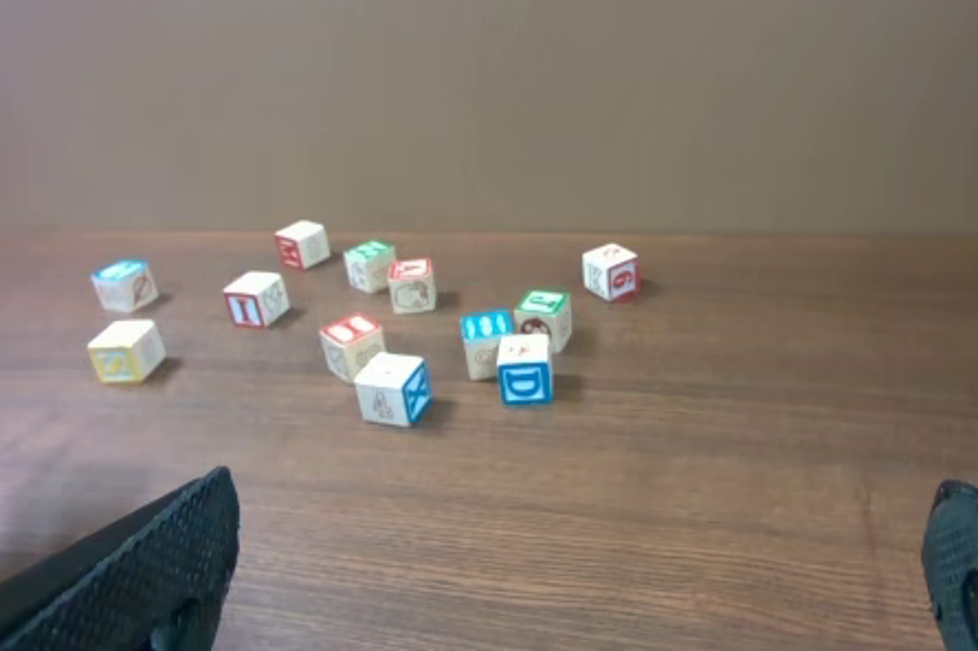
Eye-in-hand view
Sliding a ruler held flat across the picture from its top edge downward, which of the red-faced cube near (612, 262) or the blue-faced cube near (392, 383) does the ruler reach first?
The red-faced cube
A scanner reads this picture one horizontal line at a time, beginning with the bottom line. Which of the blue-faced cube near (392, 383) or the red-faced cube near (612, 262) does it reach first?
The blue-faced cube
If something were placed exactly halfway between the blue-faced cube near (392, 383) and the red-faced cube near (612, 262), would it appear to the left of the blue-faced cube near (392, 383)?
No
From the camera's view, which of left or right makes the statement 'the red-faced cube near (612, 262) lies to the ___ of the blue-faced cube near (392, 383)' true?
Right
